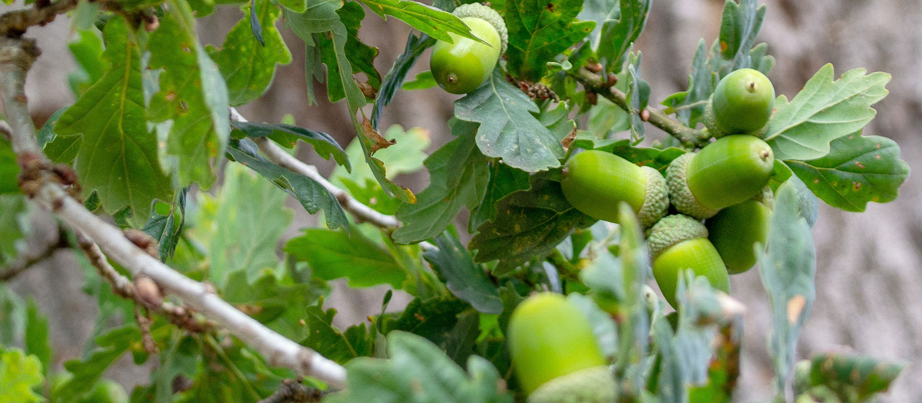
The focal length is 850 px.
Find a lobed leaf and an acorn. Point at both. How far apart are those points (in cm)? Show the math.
Lobed leaf: at (117, 133), depth ≈ 20.7 cm
Acorn: at (613, 187), depth ≈ 21.4 cm
Offset across the image ≈ 12.2 cm
Depth offset = 21.4 - 20.7 = 0.7 cm
Distance = √(offset across the image² + depth offset²) = √(12.2² + 0.7²) = 12.2 cm
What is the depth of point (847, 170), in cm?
23.1
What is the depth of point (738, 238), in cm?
21.6
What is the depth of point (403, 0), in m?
0.202
